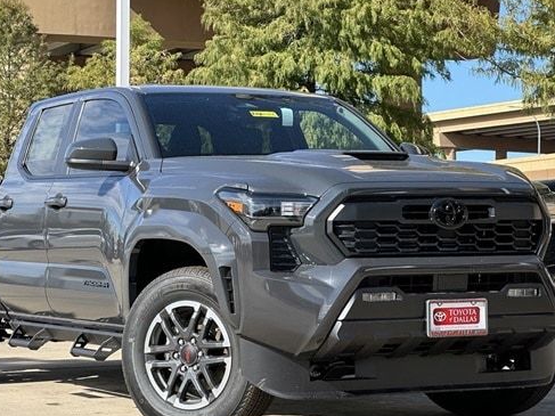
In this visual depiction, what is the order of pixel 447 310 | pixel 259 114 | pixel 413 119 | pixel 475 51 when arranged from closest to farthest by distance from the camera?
pixel 447 310 < pixel 259 114 < pixel 475 51 < pixel 413 119

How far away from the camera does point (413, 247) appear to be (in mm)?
7549

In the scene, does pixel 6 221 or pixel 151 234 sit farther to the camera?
pixel 6 221

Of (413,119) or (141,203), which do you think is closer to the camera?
(141,203)

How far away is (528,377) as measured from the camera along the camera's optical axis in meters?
8.06

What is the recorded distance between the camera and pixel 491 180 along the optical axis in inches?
310

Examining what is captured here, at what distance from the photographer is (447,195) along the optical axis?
25.1 ft

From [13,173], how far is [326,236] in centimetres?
339

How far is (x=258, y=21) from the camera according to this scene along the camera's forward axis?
31.4 m

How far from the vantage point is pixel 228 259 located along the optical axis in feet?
24.5

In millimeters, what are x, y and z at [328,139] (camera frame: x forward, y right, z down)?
(9353, 331, -441)

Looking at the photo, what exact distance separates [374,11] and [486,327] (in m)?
22.8

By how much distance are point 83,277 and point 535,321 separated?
277cm

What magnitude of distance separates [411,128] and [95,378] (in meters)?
23.2

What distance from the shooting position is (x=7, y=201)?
9.78m

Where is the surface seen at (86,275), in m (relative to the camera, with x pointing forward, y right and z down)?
(8.80, -1.17, 0.41)

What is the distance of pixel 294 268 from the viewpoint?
735cm

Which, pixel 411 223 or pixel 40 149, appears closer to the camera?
pixel 411 223

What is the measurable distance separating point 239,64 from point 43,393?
21.0m

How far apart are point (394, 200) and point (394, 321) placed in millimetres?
640

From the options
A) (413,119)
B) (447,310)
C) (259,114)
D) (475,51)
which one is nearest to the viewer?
(447,310)

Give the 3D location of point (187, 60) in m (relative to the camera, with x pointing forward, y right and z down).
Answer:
(62.49, -3.89, -6.35)

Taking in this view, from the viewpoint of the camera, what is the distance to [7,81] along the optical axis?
42082 millimetres
